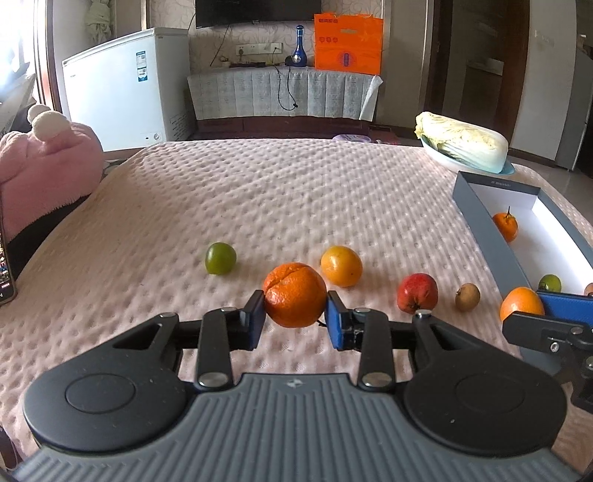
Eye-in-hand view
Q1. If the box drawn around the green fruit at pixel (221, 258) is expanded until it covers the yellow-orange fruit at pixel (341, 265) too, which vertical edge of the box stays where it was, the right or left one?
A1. Left

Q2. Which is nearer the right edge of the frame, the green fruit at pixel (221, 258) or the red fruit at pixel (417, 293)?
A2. The red fruit

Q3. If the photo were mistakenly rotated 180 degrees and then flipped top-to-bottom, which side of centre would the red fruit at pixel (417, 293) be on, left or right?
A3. Left

